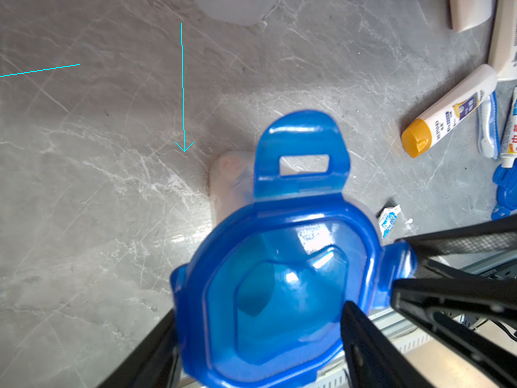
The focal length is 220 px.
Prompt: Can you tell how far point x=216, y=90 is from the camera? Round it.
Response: 7 in.

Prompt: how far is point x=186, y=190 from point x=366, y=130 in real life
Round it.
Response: 8 in.

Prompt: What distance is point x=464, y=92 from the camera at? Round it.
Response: 9 in.

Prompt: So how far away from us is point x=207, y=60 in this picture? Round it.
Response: 7 in.

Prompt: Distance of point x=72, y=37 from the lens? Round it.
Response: 6 in.

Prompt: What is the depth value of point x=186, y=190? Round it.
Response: 8 in.

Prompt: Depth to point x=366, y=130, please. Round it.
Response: 10 in.

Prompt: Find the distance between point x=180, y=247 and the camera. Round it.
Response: 9 in.

